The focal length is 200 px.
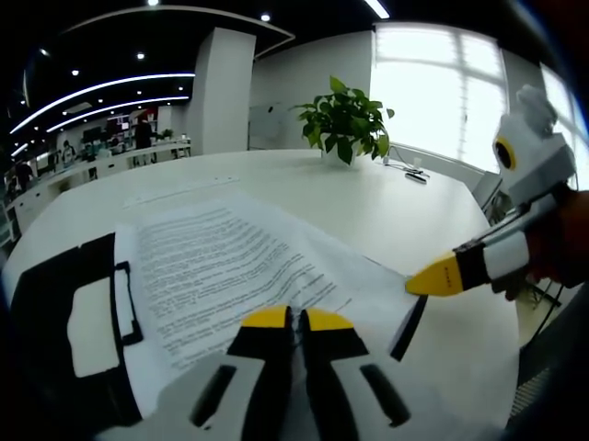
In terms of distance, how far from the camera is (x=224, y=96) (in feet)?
7.124

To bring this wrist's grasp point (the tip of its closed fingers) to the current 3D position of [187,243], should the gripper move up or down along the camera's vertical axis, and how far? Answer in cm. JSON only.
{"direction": "up", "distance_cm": 3.5}

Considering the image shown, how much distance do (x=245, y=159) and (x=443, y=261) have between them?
77.2cm

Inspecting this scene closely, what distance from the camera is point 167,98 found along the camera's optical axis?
4184 mm

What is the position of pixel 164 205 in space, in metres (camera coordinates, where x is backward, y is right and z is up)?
(-0.284, -0.234, 0.027)

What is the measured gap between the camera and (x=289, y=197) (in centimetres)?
34.8

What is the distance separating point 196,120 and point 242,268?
2.920 metres

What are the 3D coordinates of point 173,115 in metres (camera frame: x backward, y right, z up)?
(-4.790, -4.111, 3.516)

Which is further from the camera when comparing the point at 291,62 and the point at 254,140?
the point at 254,140

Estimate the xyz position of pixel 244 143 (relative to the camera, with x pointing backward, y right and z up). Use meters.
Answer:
(-2.753, -0.809, 1.187)

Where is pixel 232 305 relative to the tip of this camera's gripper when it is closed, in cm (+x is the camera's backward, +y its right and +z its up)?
(-0.1, -4.7, 0.1)

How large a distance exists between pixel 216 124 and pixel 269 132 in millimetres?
1016

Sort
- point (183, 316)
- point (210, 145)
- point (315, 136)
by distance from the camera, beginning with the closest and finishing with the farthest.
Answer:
1. point (183, 316)
2. point (315, 136)
3. point (210, 145)

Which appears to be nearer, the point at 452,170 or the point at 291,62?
the point at 452,170

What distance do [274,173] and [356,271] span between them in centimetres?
42.7

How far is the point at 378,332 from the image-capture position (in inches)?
3.87

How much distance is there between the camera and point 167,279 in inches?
4.98

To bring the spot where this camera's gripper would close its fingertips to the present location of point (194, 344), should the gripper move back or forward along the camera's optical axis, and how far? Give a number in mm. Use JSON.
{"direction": "back", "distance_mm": 32}

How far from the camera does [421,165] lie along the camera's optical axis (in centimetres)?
177.9

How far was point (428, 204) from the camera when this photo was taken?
40.7cm

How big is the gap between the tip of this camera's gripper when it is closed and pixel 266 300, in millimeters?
26

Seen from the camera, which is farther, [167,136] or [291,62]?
[167,136]

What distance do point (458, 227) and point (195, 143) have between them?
2.993m

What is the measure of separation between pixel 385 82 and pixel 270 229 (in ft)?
8.316

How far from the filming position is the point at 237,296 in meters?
0.124

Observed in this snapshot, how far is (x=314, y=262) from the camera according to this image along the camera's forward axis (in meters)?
0.166

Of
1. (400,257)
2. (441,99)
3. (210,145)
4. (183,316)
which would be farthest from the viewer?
(210,145)
